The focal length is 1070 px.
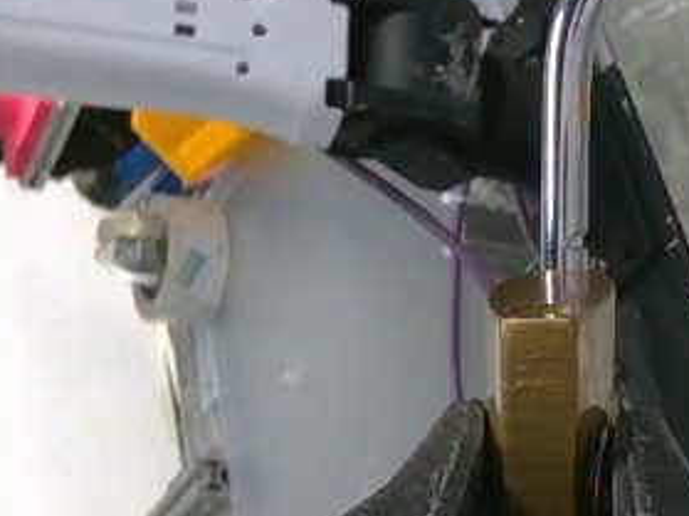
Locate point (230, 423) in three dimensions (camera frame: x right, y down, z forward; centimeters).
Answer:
(-8.8, 13.7, 92.4)

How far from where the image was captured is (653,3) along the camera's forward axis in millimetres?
539

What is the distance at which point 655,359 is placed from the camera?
0.496m

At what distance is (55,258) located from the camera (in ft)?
10.121

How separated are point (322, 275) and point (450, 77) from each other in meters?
0.343

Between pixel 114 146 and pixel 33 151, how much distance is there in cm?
9.8

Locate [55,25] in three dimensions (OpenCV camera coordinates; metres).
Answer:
(-0.109, -0.091, 0.464)

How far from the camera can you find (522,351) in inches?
4.98

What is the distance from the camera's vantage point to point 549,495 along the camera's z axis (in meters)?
0.105

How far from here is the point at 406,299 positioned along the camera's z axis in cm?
70.6

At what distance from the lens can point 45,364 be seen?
2.914 meters

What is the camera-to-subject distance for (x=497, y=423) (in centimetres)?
12.8

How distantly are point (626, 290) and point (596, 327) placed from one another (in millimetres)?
402

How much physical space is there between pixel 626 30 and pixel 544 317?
46.5 cm

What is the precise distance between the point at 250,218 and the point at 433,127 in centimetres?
47.3

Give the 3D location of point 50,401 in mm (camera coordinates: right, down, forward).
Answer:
(-694, 356, 2860)

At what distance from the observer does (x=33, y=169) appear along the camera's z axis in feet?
5.118
